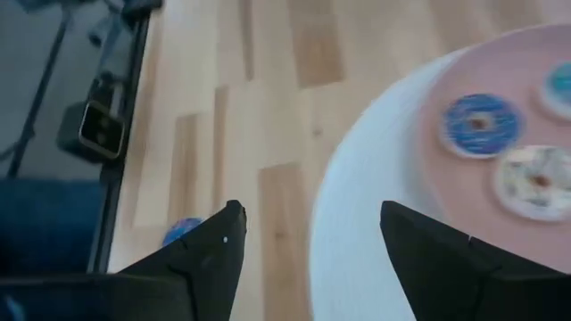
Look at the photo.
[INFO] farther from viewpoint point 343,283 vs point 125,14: point 125,14
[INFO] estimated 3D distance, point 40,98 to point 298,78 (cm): 182.0
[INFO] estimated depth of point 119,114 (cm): 31.5
